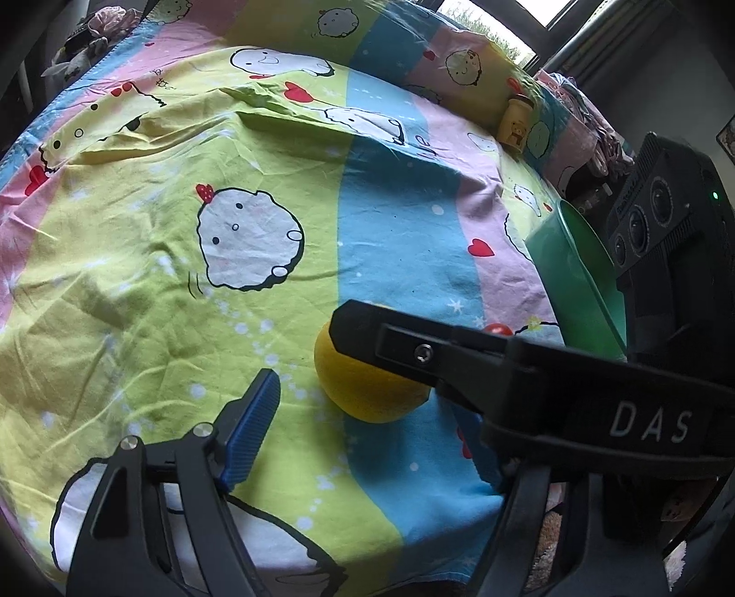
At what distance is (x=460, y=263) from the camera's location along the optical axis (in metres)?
0.218

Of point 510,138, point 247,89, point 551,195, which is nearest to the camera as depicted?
point 247,89

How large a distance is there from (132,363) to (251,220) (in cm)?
10.8

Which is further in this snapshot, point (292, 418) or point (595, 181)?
point (595, 181)

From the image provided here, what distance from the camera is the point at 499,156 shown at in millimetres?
382

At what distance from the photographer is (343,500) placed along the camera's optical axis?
0.304 feet

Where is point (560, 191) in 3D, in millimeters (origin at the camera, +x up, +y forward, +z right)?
(326, 650, 573)

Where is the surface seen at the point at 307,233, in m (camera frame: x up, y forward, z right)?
(0.044, 0.177, -0.039)

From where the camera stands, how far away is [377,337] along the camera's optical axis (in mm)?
83

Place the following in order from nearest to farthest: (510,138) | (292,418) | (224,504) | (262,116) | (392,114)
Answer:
(224,504), (292,418), (262,116), (392,114), (510,138)

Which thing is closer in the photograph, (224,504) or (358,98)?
(224,504)

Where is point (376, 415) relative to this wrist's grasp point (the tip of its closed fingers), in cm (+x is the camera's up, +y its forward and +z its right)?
(-1.1, -2.4, 0.4)

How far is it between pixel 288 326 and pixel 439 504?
11.7cm

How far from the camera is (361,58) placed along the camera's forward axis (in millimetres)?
382

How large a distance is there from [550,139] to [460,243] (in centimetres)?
64.5

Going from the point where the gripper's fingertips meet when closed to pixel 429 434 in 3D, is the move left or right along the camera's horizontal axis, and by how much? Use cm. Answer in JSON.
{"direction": "right", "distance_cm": 3.5}

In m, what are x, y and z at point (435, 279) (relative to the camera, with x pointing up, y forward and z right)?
(0.016, 0.207, 0.050)

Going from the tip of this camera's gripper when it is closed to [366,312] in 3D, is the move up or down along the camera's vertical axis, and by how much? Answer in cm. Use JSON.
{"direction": "up", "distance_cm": 3.1}

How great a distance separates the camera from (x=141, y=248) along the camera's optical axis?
0.340 feet

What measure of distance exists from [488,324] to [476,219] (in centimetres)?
11.2

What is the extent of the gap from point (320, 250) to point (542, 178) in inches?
26.92

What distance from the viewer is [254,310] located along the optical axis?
0.137 metres

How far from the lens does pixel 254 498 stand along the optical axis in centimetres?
8.0

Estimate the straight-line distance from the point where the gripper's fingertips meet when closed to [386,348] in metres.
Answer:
0.057

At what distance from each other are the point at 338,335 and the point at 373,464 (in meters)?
0.078

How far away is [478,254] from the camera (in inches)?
8.84
